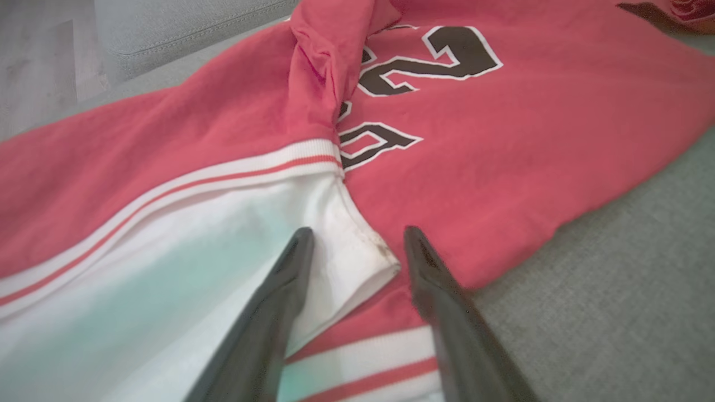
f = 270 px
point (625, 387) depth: 8cm
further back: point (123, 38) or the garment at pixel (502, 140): point (123, 38)
